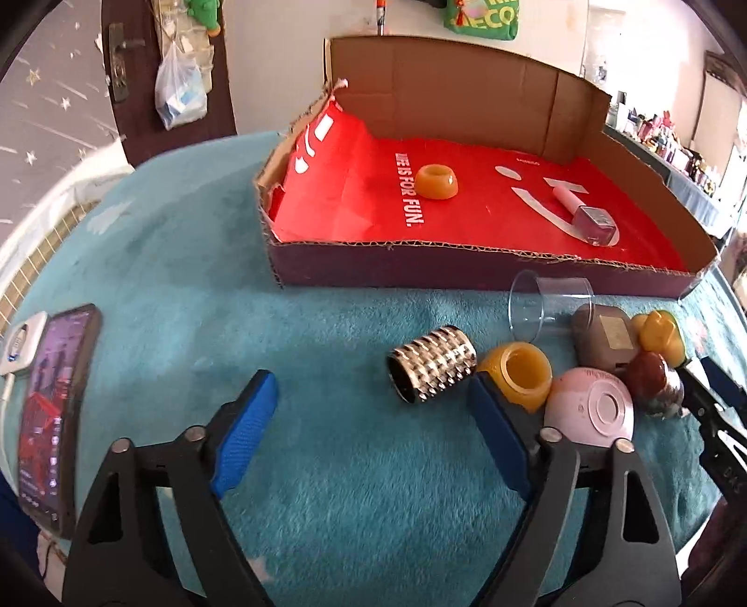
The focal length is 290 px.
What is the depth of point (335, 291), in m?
0.157
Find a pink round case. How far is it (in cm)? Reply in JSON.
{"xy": [591, 411], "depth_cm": 8.7}
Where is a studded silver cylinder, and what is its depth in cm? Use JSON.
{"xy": [432, 371], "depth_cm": 10.6}
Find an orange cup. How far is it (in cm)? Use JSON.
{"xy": [518, 374], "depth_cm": 11.2}
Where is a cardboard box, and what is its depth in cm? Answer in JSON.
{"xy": [467, 271], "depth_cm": 13.6}
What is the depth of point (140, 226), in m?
0.211
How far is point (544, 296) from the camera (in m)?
0.112
